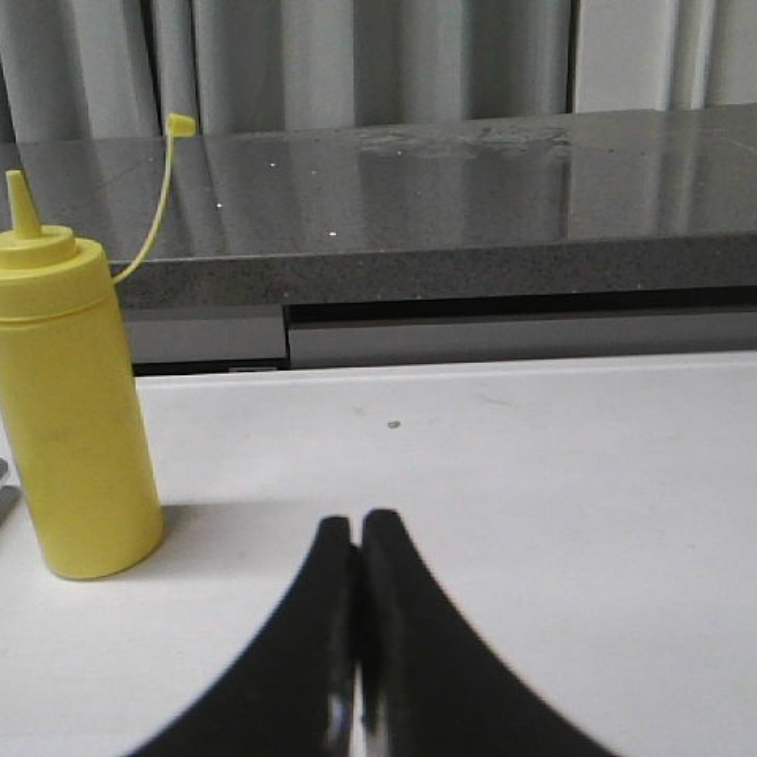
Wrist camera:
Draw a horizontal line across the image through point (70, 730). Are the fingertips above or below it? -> above
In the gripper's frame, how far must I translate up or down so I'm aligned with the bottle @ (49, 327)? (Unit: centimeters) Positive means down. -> 3.4
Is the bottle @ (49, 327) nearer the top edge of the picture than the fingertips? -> yes
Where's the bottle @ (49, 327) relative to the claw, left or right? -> left
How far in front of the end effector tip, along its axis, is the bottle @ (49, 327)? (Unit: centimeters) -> 22.2
